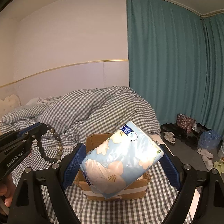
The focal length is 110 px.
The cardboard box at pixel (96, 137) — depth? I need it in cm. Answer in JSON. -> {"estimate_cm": 50.3}
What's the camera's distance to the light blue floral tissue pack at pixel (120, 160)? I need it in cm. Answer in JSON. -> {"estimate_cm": 8.6}
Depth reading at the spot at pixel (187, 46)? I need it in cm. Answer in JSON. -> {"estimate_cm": 116.8}
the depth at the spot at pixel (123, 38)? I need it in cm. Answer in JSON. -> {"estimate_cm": 116.2}
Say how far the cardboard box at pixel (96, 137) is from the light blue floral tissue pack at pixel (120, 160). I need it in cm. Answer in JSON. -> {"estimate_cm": 43.3}
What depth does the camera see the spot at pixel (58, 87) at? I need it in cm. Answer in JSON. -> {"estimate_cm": 137.5}
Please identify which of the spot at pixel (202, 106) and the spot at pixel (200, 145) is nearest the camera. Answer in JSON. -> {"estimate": "spot at pixel (200, 145)"}
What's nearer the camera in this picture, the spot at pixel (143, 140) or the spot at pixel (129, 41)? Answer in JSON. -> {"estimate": "spot at pixel (143, 140)"}
